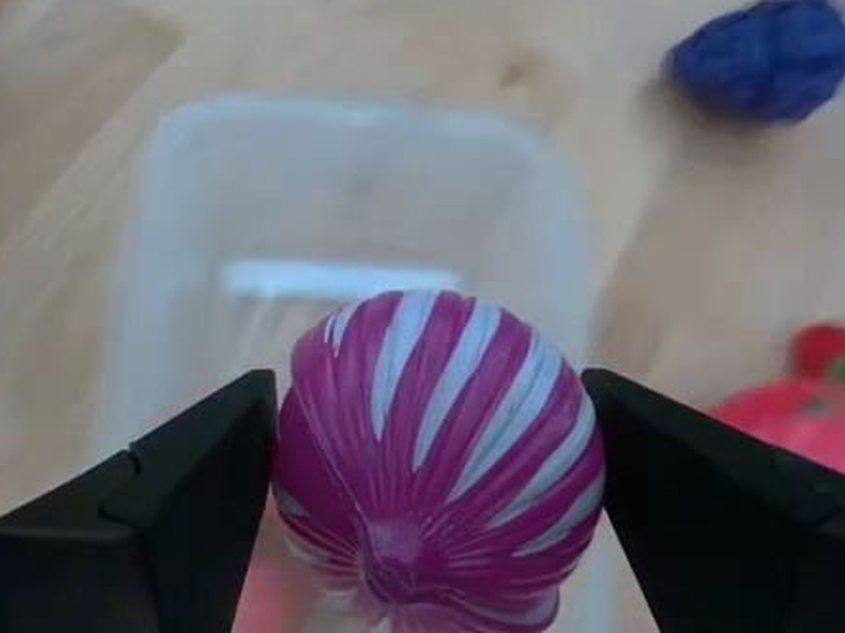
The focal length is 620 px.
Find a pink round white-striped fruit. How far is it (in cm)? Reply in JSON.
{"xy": [431, 450], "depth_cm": 8.3}
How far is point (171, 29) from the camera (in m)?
0.235
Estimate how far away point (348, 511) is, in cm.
8.5
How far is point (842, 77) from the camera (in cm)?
22.5
